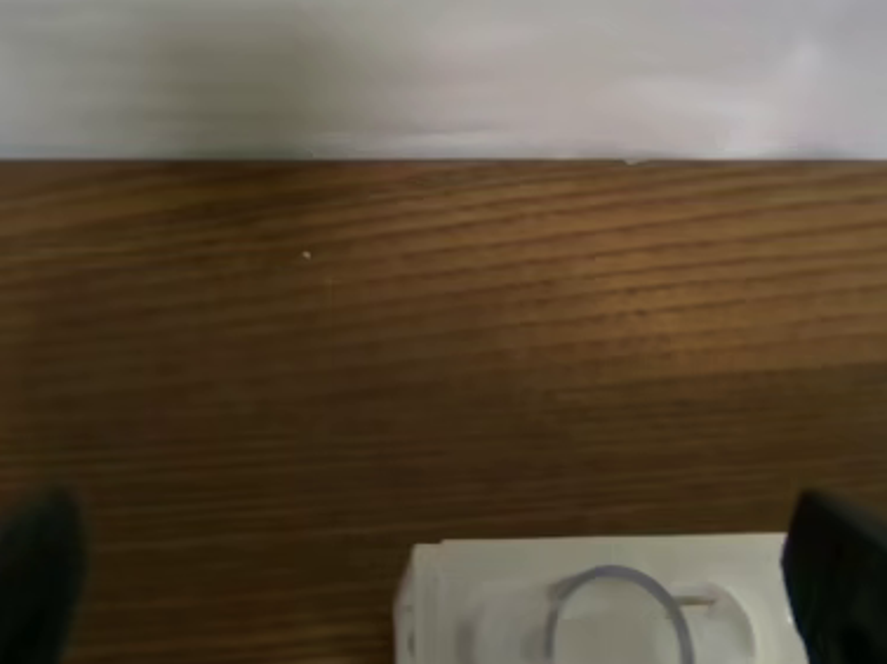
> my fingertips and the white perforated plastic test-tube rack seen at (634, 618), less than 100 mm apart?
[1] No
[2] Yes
[2] Yes
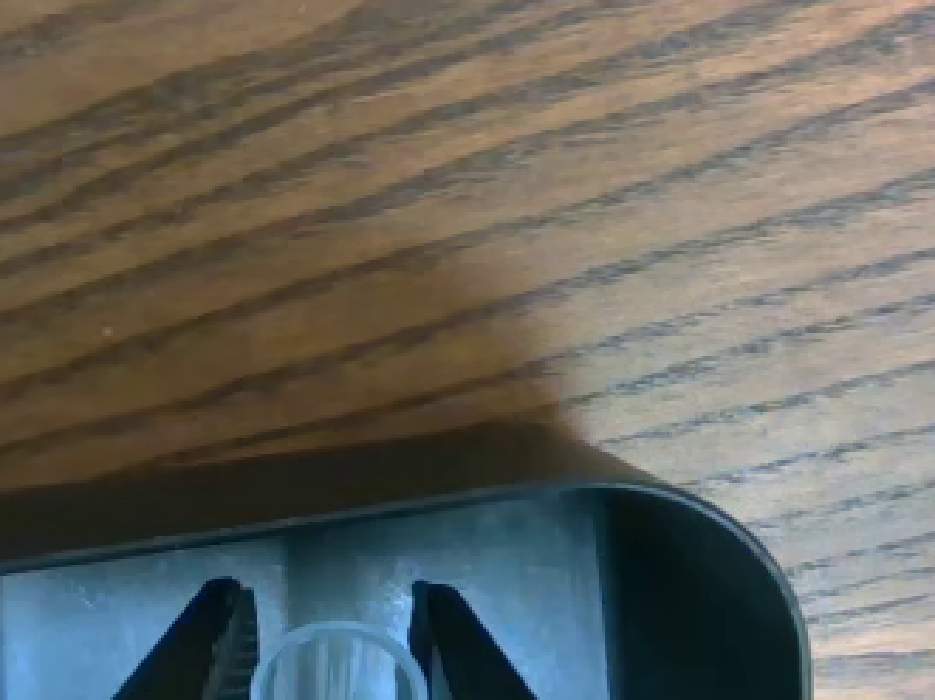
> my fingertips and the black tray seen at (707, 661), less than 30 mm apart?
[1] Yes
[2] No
[2] No
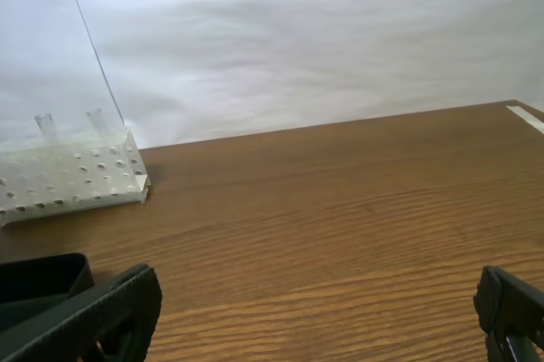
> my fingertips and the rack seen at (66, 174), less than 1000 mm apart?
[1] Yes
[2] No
[1] Yes
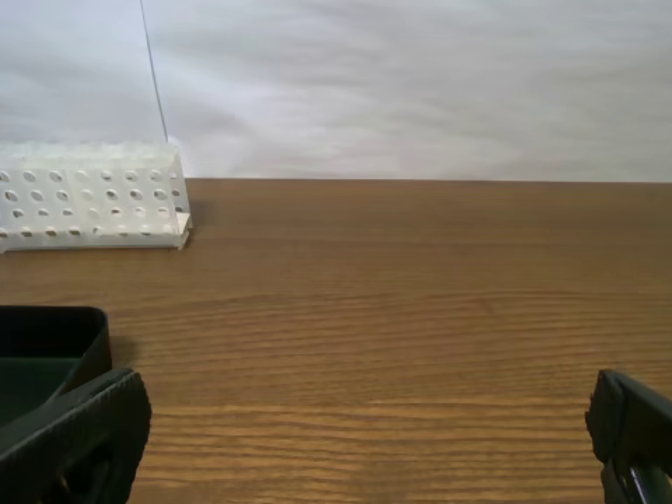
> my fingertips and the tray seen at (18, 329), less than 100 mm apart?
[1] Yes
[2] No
[2] No
